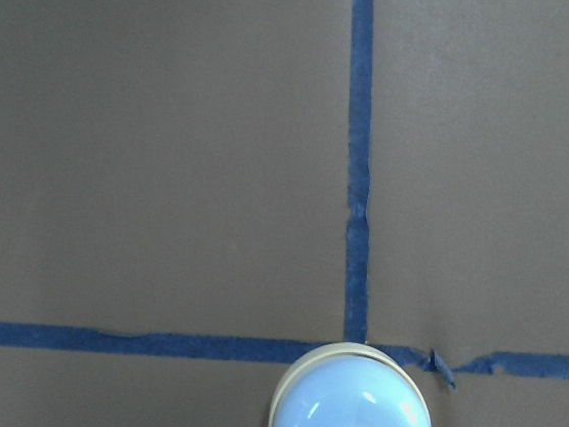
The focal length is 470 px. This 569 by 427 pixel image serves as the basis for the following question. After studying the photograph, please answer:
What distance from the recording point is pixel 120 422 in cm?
20.9

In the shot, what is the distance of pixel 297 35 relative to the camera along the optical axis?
22.2 centimetres

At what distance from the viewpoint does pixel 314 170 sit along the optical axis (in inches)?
8.49

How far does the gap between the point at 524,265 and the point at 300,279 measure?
100 millimetres

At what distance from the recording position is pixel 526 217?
0.693ft

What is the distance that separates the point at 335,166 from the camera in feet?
0.708

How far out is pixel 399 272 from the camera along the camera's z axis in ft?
0.687

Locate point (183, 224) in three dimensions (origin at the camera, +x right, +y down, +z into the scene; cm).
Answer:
(-4.6, 0.5, 21.4)

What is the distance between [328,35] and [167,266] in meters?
0.130

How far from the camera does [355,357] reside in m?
0.187

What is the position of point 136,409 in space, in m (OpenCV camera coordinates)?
(-0.065, 0.086, 0.210)

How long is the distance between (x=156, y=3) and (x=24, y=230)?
12.1 centimetres

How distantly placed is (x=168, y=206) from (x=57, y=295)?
0.205ft

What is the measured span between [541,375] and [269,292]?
4.96 inches

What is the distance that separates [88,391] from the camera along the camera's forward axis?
211 millimetres

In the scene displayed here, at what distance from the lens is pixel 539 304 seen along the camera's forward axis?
208 mm

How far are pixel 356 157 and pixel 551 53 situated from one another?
0.105 meters

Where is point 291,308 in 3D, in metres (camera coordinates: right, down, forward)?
(0.003, 0.042, 0.209)
